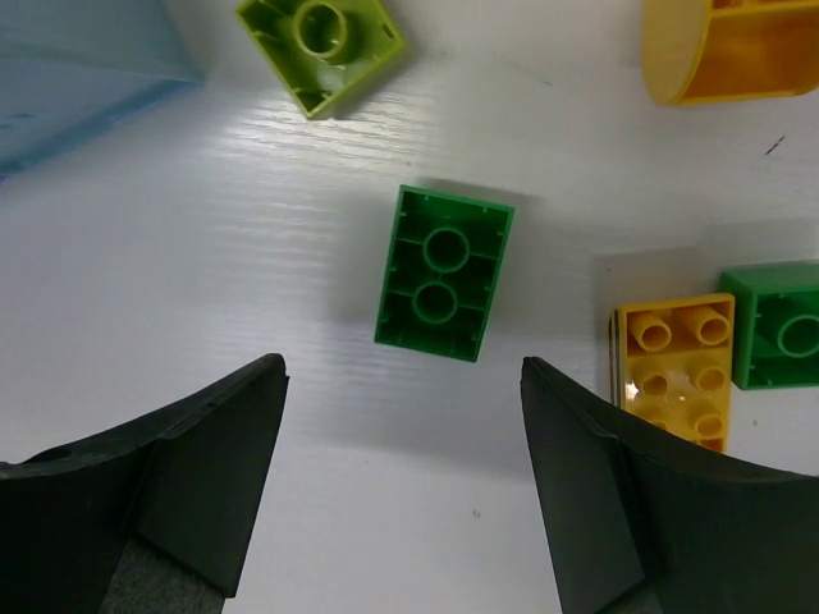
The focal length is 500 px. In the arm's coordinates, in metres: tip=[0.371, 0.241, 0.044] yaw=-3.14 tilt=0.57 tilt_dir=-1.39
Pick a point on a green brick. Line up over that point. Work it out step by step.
Green brick: pixel (448, 246)
Where the gripper would land: (412, 336)
Error right in the picture ≈ 0.012 m
Error up in the picture ≈ 0.035 m
Picture right, in the arm's axes = (cos(yaw), sin(yaw)) = (cos(-3.14), sin(-3.14)) = (-1.000, -0.002)
Picture up, in the arm's axes = (-sin(yaw), cos(yaw)) = (0.002, -1.000)
Move = error right × picture right + error up × picture up = 0.012 × (-1.000, -0.002) + 0.035 × (0.002, -1.000) = (-0.012, -0.035) m
New position = tip + move = (0.371, 0.241) + (-0.012, -0.035) = (0.359, 0.206) m
Distance to move = √((-0.012)² + (-0.035)²) = 0.037 m
Lined up before moving (within 0.02 m)? 0.037 ≥ 0.02, so no
